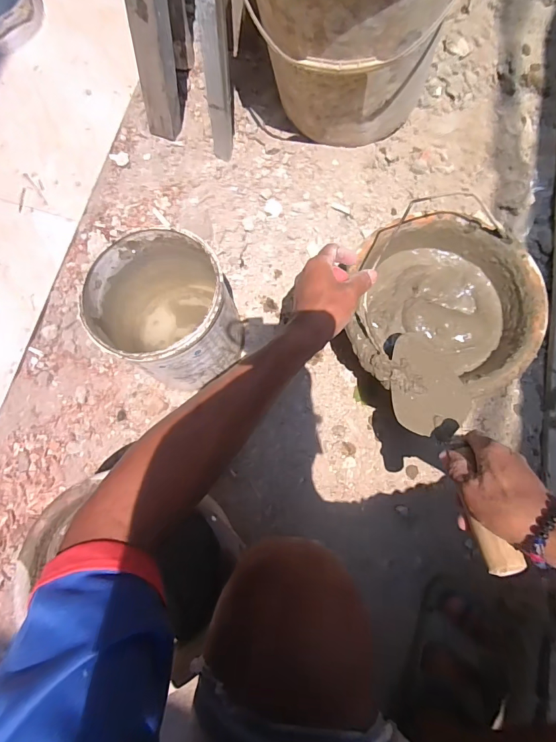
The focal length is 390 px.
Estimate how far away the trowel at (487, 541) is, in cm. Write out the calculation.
Edge pixels: (395, 340), (512, 576)
Physical size: about 29.1 cm
Size in pixels = sqrt((512 - 395)^2 + (576 - 340)^2) = 263 px
Distance = focal length * physical size / size in pixels = 390 * 29.1 / 263 = 43.2 cm
